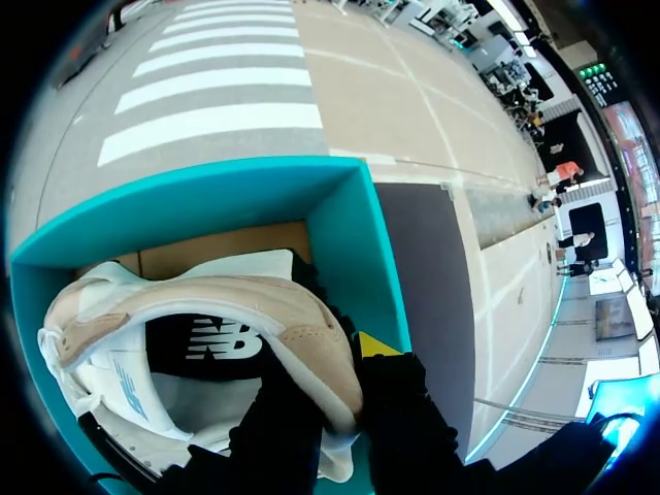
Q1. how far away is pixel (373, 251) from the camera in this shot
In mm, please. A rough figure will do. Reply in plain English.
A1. Somewhere near 145 millimeters.

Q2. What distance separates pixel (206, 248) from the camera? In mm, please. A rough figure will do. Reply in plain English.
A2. Estimated at 202 millimeters.

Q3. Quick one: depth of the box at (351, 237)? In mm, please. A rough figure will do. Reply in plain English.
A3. Around 166 millimeters.

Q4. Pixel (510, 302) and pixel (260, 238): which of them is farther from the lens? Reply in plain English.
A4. I think pixel (510, 302).

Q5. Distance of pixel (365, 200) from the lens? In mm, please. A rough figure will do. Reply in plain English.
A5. About 141 millimeters from the camera.

